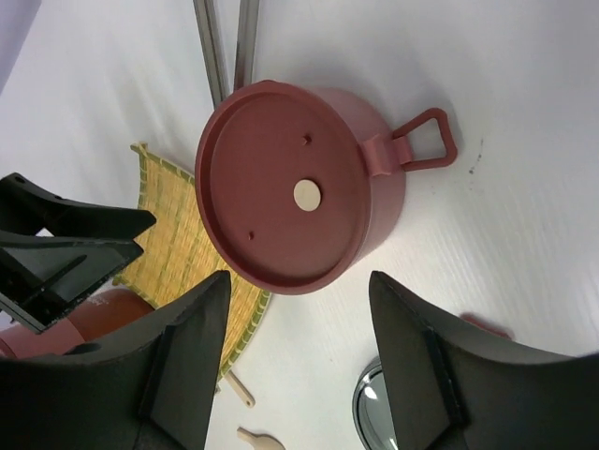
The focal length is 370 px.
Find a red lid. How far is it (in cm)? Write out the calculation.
Position in the image: (275, 136)
Opposite edges: (256, 83), (308, 290)
Size in pixels = √((308 − 256)² + (290 − 83)²) = 213 px
Real size ≈ 14.2 cm
Depth = focal length × real size ÷ size in pixels = 370 × 14.2 ÷ 213 = 24.7 cm
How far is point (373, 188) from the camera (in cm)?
21.9
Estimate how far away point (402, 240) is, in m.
0.281
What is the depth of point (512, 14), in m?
0.208
